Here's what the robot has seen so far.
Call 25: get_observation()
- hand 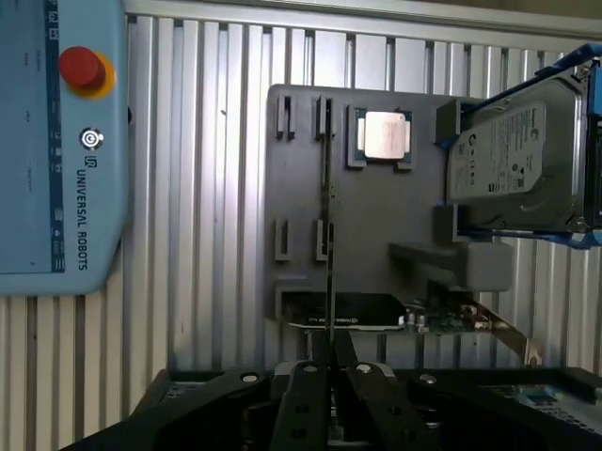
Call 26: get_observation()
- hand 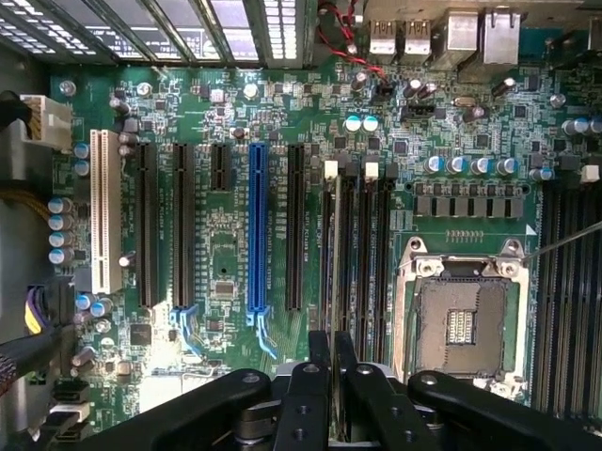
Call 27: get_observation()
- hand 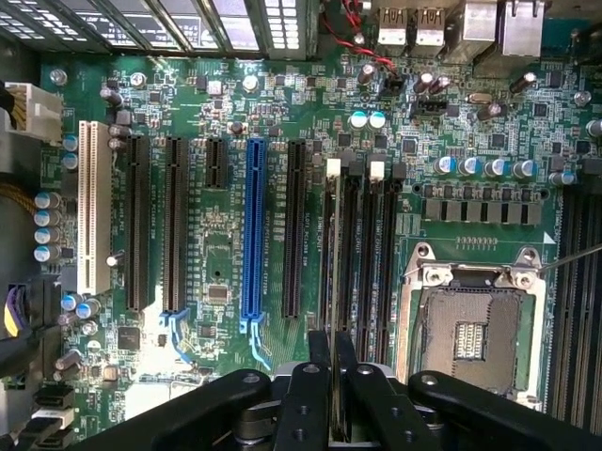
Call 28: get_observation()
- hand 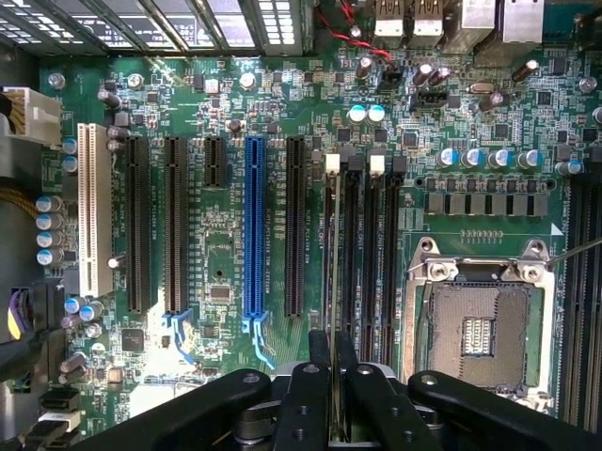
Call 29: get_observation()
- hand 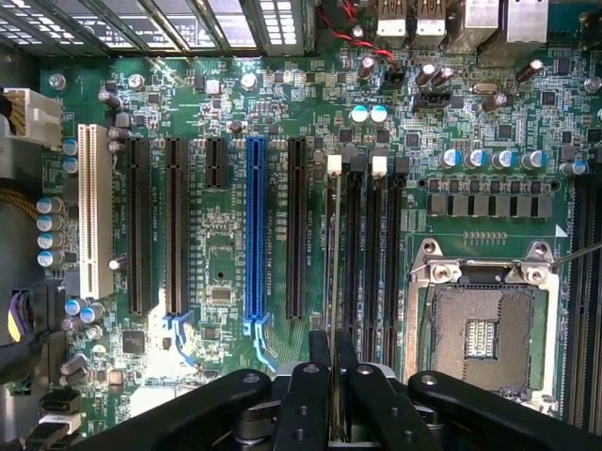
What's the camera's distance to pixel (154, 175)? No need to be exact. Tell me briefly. The distance between the lens and pixel (154, 175) is 193 mm.
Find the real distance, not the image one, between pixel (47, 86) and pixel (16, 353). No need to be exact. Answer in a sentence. The real-world distance between pixel (47, 86) and pixel (16, 353) is approximately 135 mm.
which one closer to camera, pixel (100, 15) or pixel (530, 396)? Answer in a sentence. For pixel (100, 15) versus pixel (530, 396), closer to the camera is pixel (100, 15).
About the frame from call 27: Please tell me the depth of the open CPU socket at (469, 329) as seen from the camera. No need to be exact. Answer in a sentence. The open CPU socket at (469, 329) appears at a camera distance of 194 mm.
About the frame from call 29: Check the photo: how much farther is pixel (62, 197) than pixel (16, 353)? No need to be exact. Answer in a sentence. Subtracting the depth of pixel (16, 353) from that of pixel (62, 197) gives 54 mm.
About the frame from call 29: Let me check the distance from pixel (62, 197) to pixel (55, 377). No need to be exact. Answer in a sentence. Measured in 3D, the distance from pixel (62, 197) to pixel (55, 377) is 94 mm.
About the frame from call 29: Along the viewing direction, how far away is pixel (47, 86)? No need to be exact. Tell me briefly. The z-distance from the camera to pixel (47, 86) is 192 mm.
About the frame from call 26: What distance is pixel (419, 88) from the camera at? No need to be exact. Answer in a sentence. Judging by eye, pixel (419, 88) is 194 mm from the camera.
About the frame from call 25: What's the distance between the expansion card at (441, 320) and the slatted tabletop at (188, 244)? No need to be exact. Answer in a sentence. The distance of the expansion card at (441, 320) from the slatted tabletop at (188, 244) is about 227 mm.
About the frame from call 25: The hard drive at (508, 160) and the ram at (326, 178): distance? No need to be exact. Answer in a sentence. The straight-line distance between the hard drive at (508, 160) and the ram at (326, 178) is 142 mm.
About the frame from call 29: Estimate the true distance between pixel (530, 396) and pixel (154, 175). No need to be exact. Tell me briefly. The Euclidean distance from pixel (530, 396) to pixel (154, 175) measures 226 mm.
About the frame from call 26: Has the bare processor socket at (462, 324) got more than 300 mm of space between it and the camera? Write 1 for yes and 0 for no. 0
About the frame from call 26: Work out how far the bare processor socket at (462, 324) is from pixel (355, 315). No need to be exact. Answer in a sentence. distance from the bare processor socket at (462, 324) to pixel (355, 315) is roughly 62 mm
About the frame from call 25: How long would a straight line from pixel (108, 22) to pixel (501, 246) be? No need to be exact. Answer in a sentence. In the real scene, pixel (108, 22) and pixel (501, 246) are separated by 328 mm, point to point.
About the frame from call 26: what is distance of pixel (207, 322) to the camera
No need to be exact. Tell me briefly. The distance from the camera to pixel (207, 322) is 210 mm.
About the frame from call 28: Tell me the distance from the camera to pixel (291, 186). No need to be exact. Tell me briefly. The scene depth at pixel (291, 186) is 183 mm.
